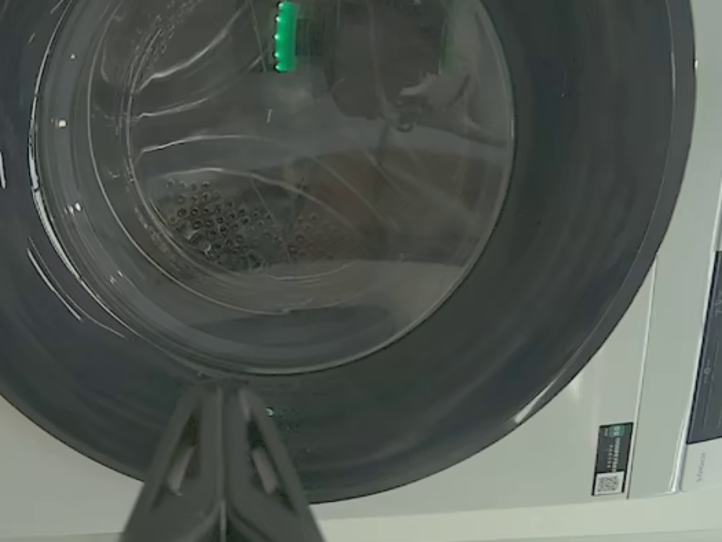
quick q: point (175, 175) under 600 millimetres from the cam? yes
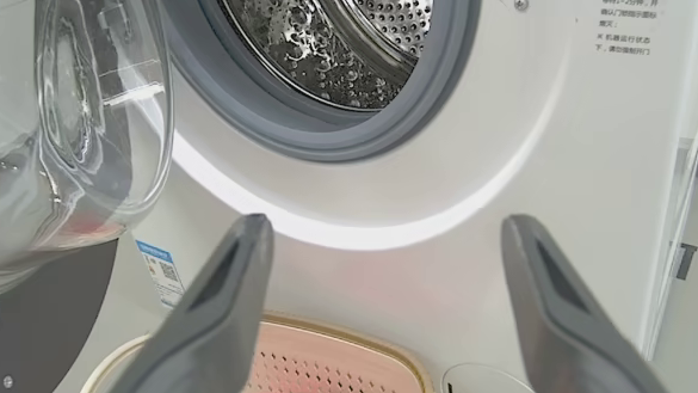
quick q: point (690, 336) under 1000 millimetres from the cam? yes
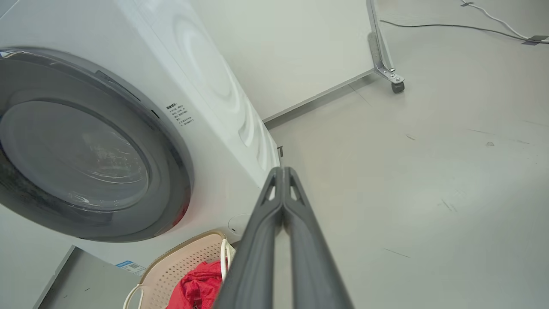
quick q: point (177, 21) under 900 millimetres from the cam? yes
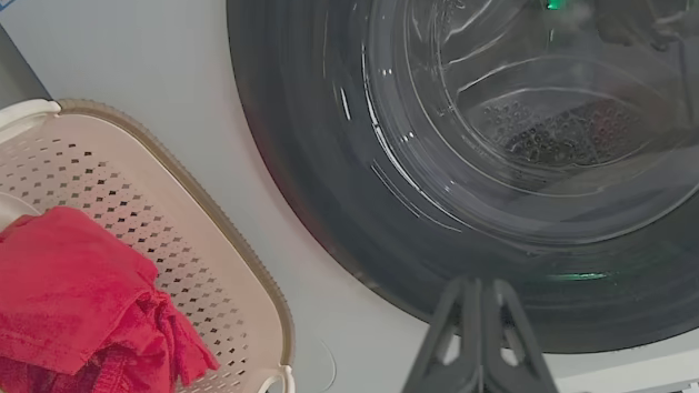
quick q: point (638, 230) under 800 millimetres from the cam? yes
